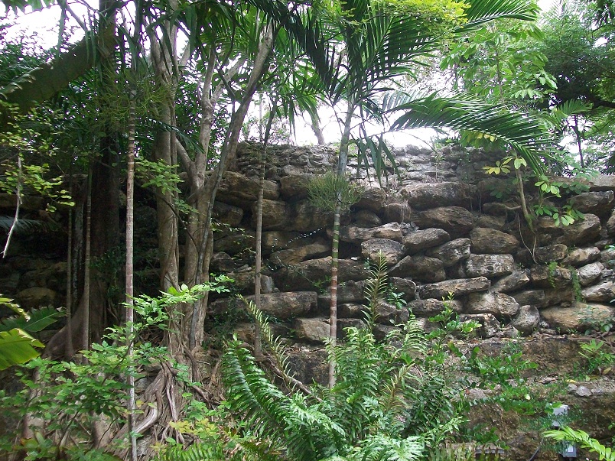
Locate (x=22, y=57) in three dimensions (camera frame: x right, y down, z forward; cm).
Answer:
(-252, -153, 401)

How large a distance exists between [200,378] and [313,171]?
288 centimetres

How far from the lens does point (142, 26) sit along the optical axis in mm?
3576

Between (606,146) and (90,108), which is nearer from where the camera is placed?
(90,108)

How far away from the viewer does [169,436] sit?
3.20 m

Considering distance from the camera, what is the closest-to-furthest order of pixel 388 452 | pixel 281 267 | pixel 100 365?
1. pixel 388 452
2. pixel 100 365
3. pixel 281 267

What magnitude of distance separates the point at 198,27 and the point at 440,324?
3681mm

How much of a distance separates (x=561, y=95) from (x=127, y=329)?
620 cm

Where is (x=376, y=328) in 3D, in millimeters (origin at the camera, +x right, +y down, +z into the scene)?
(740, 1049, 4898)

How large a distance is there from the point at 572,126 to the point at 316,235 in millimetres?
3997

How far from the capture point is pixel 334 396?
256 cm

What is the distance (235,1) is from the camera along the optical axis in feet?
11.8

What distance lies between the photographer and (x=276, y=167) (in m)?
5.63

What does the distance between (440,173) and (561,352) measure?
2.54 meters

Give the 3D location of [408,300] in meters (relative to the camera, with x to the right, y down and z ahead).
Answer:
(1.13, 0.78, 5.16)

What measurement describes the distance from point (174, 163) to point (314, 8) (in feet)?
6.03

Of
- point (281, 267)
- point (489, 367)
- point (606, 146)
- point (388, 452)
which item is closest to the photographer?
point (388, 452)

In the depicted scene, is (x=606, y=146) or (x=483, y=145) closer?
(x=483, y=145)

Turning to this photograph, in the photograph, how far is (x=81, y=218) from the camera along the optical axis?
4521mm

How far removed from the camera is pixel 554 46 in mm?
5900

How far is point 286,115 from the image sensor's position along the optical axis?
460 centimetres

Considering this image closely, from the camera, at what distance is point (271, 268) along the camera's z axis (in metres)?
5.29

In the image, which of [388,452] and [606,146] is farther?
[606,146]
